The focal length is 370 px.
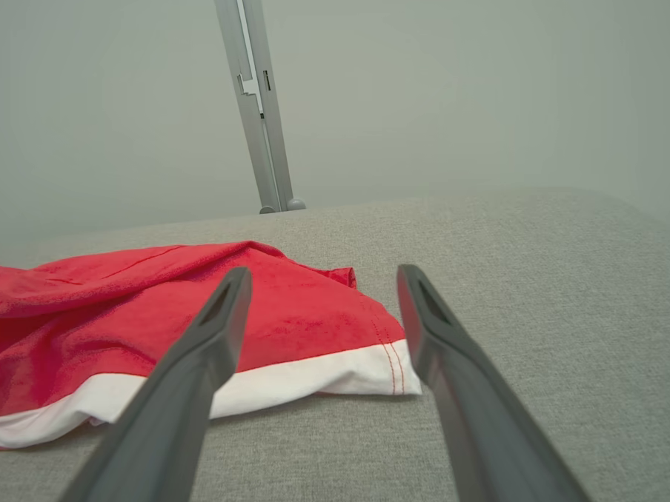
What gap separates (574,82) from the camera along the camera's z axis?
0.706 m

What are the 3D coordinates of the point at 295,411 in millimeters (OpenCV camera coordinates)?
(-23, 93, 211)

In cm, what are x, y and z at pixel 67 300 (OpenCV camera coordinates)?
(-17.2, 3.2, 22.1)

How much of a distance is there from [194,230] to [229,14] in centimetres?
43.3

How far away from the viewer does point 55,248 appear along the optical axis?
1.424 ft

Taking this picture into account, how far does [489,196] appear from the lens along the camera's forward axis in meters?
0.448

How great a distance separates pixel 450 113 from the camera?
28.60 inches

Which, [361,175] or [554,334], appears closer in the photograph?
[554,334]

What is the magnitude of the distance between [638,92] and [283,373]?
88.4cm

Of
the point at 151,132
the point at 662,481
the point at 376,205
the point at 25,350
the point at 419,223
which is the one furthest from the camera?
the point at 151,132

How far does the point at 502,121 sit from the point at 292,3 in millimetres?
457

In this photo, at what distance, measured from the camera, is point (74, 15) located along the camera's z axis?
59.5 cm

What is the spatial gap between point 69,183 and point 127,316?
712 millimetres

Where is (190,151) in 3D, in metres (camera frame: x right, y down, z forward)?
(-0.299, -0.206, 0.734)

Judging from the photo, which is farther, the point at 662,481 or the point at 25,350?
the point at 25,350

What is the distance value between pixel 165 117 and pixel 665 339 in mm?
782

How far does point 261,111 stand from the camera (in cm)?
71.0

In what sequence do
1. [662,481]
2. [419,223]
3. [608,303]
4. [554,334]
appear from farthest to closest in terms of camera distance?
[419,223] → [608,303] → [554,334] → [662,481]

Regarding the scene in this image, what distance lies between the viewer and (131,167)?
742 millimetres

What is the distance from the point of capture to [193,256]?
274 mm

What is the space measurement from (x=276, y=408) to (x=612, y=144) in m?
0.880

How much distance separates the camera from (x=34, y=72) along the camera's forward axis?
635mm

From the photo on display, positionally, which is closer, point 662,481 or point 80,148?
point 662,481
